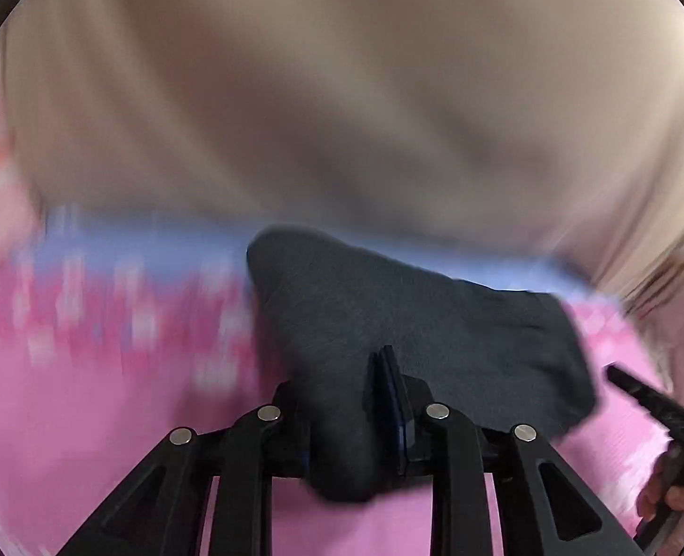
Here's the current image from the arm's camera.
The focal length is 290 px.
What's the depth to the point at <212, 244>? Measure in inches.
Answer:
~13.4 in
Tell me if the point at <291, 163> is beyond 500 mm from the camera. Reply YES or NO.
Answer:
NO
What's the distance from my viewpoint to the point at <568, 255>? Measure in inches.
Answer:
~16.6 in
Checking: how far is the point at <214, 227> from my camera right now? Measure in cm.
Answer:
~32.6 cm
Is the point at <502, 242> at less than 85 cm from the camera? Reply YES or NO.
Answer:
YES
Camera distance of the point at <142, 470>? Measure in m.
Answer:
~0.047 m
